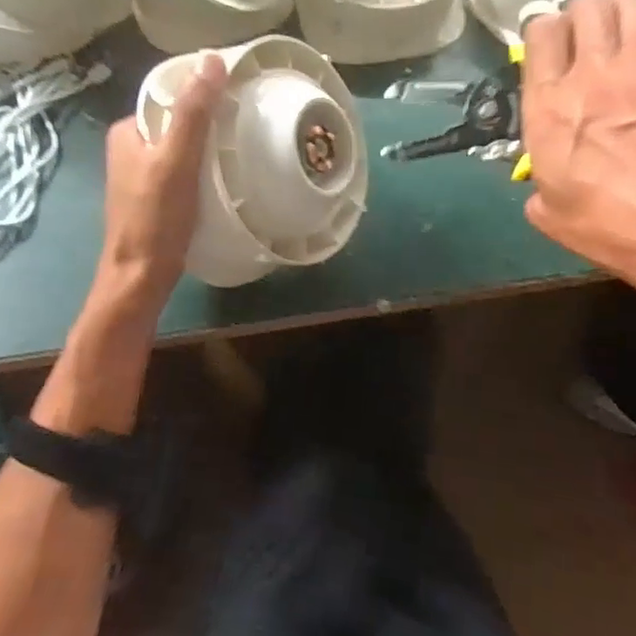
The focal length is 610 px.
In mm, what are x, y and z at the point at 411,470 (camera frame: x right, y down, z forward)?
(76, 126, 521)

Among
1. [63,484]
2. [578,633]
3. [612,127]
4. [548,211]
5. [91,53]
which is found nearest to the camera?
[612,127]

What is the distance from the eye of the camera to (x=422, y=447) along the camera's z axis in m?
0.532

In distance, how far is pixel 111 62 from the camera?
483 millimetres

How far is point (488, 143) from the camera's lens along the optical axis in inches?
11.42

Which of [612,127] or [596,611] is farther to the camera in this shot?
[596,611]

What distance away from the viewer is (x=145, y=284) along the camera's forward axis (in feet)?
1.039

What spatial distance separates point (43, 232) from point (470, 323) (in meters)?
0.757

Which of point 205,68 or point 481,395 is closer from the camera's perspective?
point 205,68

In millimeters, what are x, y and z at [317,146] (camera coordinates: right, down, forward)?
(-1, -96, 332)

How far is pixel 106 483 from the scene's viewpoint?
32.4cm

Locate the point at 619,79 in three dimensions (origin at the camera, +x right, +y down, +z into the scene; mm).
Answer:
(122, -97, 249)

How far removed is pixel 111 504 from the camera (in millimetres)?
333

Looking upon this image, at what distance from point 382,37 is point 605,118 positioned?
0.287m

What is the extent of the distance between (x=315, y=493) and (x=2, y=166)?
1.163ft

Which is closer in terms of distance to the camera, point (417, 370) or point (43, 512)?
point (43, 512)

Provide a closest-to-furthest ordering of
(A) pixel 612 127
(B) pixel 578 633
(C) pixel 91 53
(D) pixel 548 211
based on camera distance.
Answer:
(A) pixel 612 127 < (D) pixel 548 211 < (C) pixel 91 53 < (B) pixel 578 633

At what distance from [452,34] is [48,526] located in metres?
0.469

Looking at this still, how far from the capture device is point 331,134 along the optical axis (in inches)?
13.29

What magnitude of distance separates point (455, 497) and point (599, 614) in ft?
0.858

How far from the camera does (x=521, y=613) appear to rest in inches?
39.51

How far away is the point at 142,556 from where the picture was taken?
81.4 centimetres

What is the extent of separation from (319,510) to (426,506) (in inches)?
3.65
